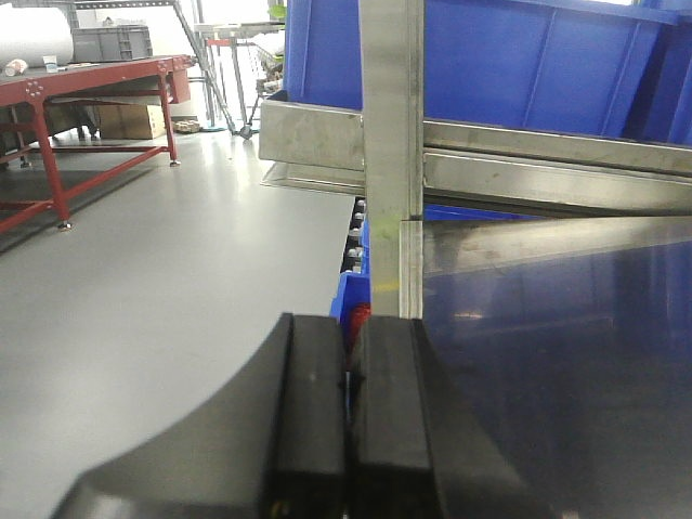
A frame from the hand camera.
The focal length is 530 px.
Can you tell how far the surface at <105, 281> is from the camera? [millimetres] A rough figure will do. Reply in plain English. From the lens, the surface at <105, 281> is about 2085 millimeters away.
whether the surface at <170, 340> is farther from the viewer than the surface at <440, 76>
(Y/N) Y
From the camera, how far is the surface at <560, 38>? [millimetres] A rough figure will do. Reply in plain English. The surface at <560, 38> lies at roughly 636 millimeters from the camera.
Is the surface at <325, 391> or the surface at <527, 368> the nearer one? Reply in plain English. Depth-wise, of the surface at <325, 391> and the surface at <527, 368>, the nearer is the surface at <325, 391>.
